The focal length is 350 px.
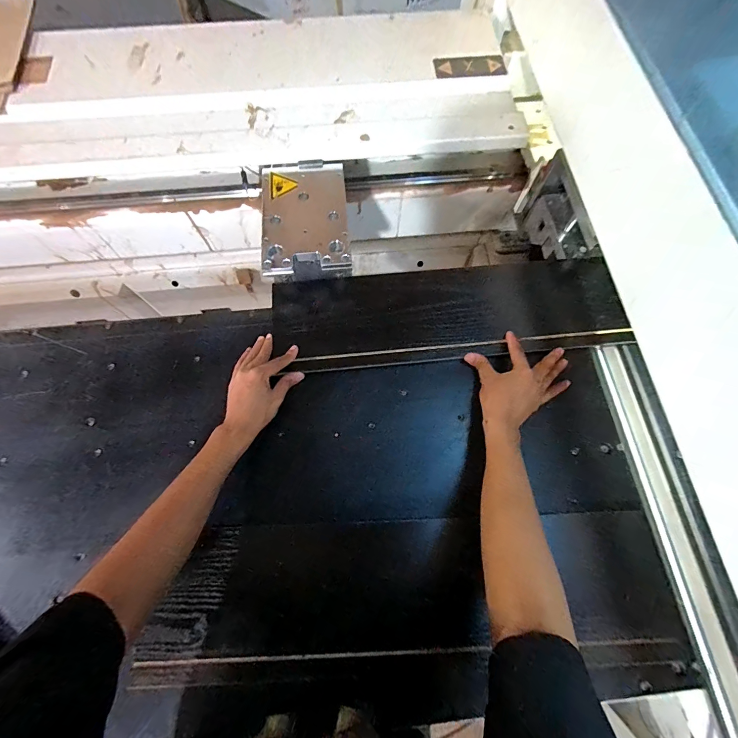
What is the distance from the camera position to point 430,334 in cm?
60.2

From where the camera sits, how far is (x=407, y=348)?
1.896 feet

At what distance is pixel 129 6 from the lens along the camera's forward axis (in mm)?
1134

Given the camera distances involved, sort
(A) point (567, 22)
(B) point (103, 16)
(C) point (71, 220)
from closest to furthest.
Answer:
(A) point (567, 22) → (C) point (71, 220) → (B) point (103, 16)

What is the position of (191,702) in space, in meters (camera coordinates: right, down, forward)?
(-0.222, 0.416, 0.434)

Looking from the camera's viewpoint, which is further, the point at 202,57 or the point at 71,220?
the point at 71,220

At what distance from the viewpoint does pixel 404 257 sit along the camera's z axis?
98.3cm

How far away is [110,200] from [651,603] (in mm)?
1181

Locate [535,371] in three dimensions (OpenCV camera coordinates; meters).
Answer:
(0.253, 0.004, 0.531)

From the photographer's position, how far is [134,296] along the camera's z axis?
3.260 feet

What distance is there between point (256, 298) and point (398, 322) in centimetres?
56.5

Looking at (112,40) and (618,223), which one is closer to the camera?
(618,223)

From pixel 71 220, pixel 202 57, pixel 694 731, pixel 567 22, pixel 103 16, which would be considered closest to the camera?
pixel 694 731

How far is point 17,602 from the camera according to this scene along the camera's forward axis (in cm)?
46.2

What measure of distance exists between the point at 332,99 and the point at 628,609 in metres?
0.936

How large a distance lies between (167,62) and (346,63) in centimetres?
35.0

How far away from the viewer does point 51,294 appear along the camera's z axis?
3.071 feet

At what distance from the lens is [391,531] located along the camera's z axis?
51.6cm

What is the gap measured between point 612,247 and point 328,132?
19.79 inches

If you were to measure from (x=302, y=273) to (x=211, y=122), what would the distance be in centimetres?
33.7

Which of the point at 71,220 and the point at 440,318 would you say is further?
the point at 71,220

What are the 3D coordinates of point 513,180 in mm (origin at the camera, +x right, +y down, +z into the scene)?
(327, -428, 789)

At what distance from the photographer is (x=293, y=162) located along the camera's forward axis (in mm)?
628
